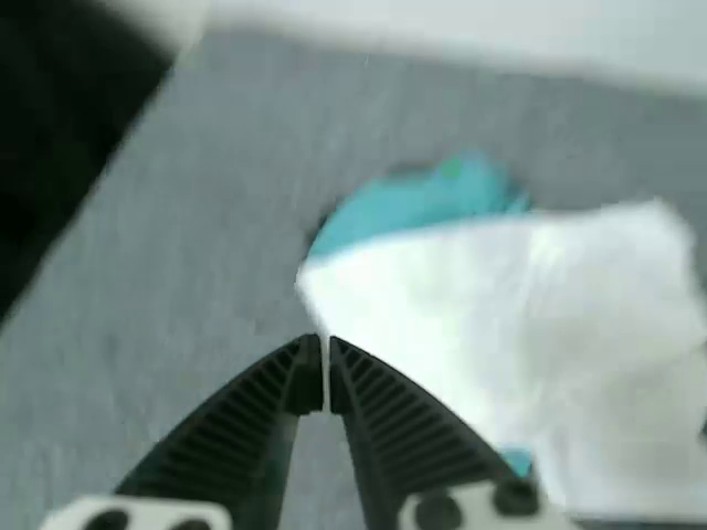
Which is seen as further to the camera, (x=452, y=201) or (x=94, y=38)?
(x=94, y=38)

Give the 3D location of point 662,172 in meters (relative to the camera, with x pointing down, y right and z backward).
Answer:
(-0.068, 0.228, -0.367)

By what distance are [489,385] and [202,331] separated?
211 millimetres

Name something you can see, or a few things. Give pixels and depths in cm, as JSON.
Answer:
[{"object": "crumpled white fabric shirt", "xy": [519, 332], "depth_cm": 31.0}]

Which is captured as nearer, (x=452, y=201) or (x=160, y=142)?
(x=452, y=201)

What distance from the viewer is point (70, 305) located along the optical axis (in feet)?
1.32

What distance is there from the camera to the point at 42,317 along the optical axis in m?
0.40

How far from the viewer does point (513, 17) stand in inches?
16.47

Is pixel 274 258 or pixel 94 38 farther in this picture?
pixel 94 38

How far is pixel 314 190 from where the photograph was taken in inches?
16.09

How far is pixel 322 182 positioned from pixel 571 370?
0.760 ft

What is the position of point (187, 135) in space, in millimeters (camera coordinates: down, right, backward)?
(-118, -149, -453)

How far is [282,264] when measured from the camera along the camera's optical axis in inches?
15.27

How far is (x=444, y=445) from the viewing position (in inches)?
3.56

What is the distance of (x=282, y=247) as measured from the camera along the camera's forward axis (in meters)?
0.39

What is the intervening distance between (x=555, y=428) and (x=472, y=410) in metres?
0.05

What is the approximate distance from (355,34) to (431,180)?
209mm

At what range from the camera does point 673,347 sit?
1.055 feet
